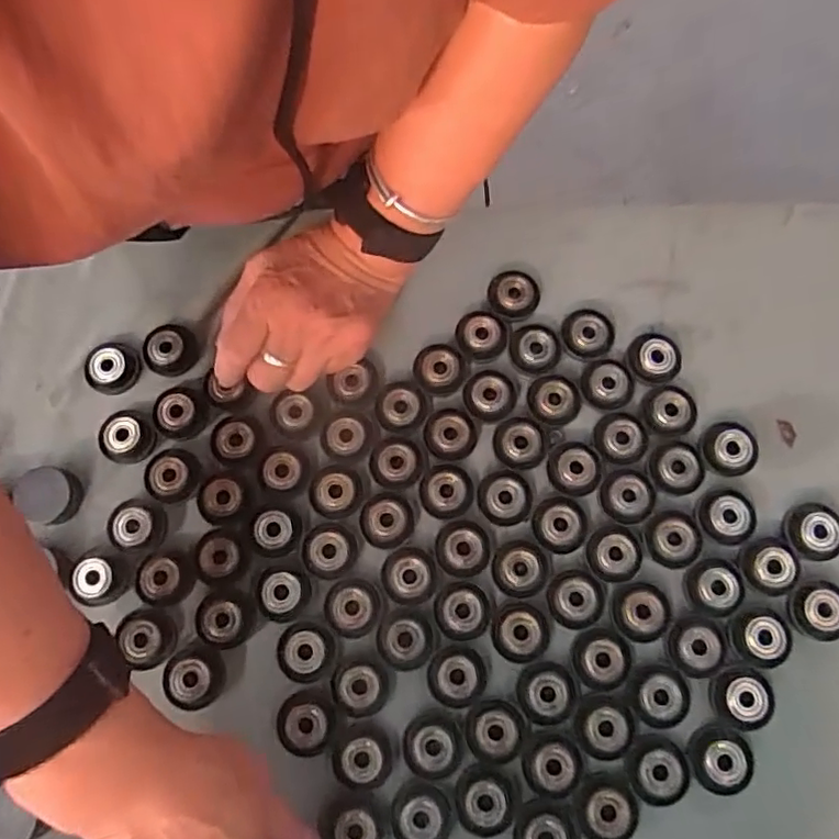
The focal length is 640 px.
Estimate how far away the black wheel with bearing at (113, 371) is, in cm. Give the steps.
Endpoints: (84, 368), (142, 368)
True span ≈ 3.6 cm
Span in pixels = 142 − 84 = 58 px
Depth = focal length × true span ÷ span in pixels = 640 × 3.6 ÷ 58 = 39.7 cm
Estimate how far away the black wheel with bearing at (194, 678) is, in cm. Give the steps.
Endpoints: (193, 646), (193, 711)
True span ≈ 3.5 cm
Span in pixels = 711 − 646 = 65 px
Depth = focal length × true span ÷ span in pixels = 640 × 3.5 ÷ 65 = 34.5 cm
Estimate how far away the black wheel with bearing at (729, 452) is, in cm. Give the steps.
Endpoints: (700, 448), (758, 448)
True span ≈ 3.4 cm
Span in pixels = 758 − 700 = 58 px
Depth = focal length × true span ÷ span in pixels = 640 × 3.4 ÷ 58 = 37.5 cm
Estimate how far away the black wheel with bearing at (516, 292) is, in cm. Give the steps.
Endpoints: (486, 295), (540, 295)
True span ≈ 3.4 cm
Span in pixels = 540 − 486 = 54 px
Depth = focal length × true span ÷ span in pixels = 640 × 3.4 ÷ 54 = 40.3 cm
